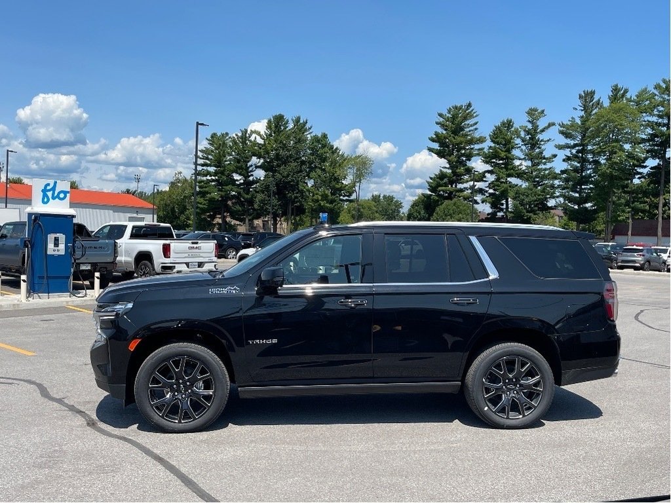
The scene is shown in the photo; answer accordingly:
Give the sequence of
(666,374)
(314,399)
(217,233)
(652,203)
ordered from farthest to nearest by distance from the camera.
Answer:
(652,203) > (217,233) > (666,374) > (314,399)

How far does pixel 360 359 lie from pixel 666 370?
16.4 feet

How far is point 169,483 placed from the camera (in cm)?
434

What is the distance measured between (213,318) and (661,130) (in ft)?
199

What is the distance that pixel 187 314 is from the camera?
541cm

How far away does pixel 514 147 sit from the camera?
70188 millimetres

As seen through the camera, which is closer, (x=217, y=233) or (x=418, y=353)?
(x=418, y=353)

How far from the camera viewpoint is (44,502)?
13.0ft

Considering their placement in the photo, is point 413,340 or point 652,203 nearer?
point 413,340

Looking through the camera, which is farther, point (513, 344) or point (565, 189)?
point (565, 189)

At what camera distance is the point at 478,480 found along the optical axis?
14.7 ft

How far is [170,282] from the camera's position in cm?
558

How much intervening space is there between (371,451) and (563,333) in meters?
2.12

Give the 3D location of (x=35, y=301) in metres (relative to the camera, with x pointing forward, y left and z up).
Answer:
(13.76, 6.48, -1.08)

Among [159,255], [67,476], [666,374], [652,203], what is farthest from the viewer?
[652,203]

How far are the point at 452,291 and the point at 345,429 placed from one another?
1.55 metres

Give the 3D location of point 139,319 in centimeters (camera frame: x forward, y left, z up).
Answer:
(542, 167, -58)

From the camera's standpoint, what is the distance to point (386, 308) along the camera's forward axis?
18.3 ft

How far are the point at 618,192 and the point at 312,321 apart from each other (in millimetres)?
62745

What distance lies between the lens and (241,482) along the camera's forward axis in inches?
172

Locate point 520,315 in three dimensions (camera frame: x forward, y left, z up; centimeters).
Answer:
(574, -167, -58)

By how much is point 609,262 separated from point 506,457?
126 feet

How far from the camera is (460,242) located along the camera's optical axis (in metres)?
5.95
